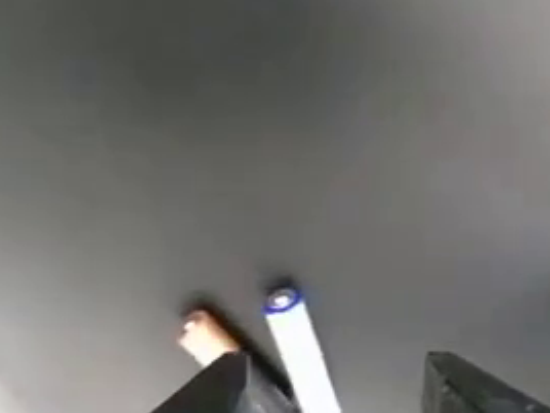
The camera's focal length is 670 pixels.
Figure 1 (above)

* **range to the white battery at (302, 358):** 6.7 inches.
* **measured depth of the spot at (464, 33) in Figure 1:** 5.8 inches.
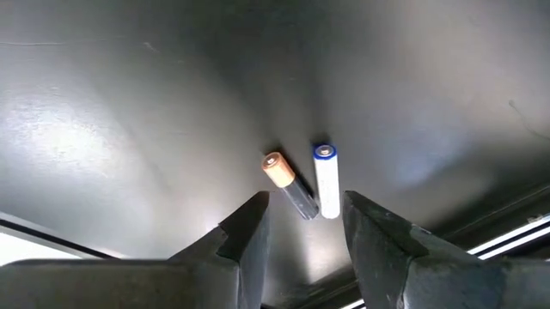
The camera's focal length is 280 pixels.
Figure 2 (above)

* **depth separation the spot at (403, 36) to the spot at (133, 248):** 2.7 inches.
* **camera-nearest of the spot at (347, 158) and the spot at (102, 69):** The spot at (102, 69).
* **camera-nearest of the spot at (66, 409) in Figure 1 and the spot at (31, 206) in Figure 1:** The spot at (31, 206) in Figure 1.
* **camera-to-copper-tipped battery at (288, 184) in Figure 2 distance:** 5.1 inches.
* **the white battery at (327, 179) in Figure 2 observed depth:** 5.1 inches.
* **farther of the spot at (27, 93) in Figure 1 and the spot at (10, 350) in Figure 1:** The spot at (10, 350) in Figure 1.
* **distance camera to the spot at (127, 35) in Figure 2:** 3.6 inches.
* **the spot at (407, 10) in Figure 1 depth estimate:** 5.7 inches.
